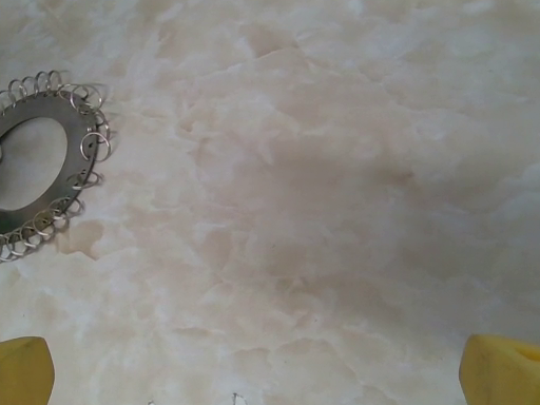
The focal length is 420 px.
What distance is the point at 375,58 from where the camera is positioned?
10.95 inches

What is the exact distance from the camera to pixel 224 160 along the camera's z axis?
11.02 inches

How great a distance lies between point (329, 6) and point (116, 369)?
0.941ft

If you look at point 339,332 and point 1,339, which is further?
point 1,339

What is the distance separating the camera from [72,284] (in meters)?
0.276

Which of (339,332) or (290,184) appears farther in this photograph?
(290,184)

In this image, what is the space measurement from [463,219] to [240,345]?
0.456 ft

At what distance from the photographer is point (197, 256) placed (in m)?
0.259

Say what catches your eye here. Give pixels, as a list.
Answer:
- keyring [81,159]

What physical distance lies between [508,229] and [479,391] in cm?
15.3

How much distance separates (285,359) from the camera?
222 mm

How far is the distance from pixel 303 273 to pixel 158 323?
0.305ft

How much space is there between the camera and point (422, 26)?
278 mm

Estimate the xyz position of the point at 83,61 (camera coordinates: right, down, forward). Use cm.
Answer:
(-16.5, -12.5, 35.9)

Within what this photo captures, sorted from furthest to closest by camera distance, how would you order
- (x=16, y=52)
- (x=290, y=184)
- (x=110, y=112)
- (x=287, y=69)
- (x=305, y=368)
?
(x=16, y=52) → (x=110, y=112) → (x=287, y=69) → (x=290, y=184) → (x=305, y=368)

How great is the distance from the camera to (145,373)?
9.42 inches

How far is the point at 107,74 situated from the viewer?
34.5 cm

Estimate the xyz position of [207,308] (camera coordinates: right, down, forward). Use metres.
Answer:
(-0.037, 0.063, 0.244)
